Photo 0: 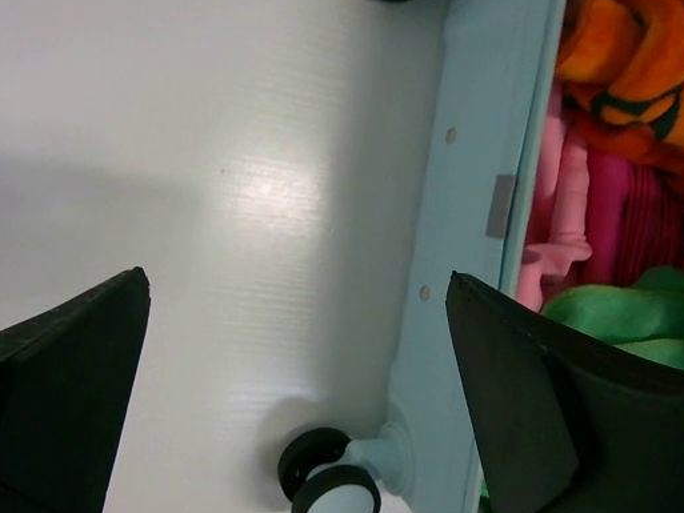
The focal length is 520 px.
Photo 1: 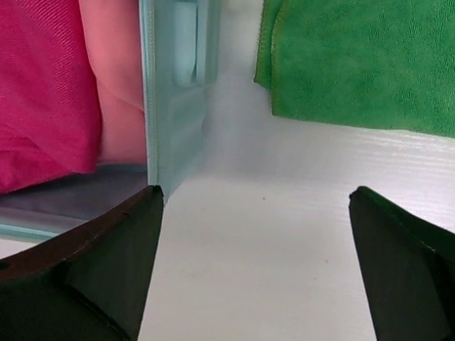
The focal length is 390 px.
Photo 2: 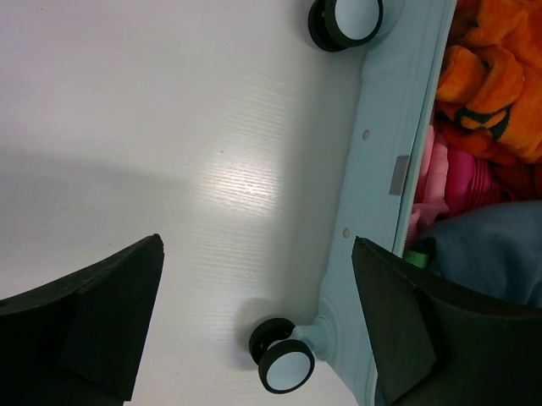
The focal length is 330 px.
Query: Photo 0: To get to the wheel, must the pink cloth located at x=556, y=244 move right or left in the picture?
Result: Left
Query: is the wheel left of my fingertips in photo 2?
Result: No
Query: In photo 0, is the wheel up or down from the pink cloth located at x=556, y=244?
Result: Down
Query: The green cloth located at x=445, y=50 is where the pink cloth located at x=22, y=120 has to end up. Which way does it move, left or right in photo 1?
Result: Right
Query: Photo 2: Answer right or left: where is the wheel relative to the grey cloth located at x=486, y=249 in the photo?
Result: Left
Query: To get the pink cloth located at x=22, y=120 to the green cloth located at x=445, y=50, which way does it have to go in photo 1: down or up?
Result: Up
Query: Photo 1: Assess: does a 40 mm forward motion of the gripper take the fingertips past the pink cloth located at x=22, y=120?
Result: No
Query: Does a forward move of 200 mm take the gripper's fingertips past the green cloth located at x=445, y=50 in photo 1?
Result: Yes
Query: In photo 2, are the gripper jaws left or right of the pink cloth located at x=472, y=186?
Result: Left
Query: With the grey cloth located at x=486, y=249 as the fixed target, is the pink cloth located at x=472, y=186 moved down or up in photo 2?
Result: Down
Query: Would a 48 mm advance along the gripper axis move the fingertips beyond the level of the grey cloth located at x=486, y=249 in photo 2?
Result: No
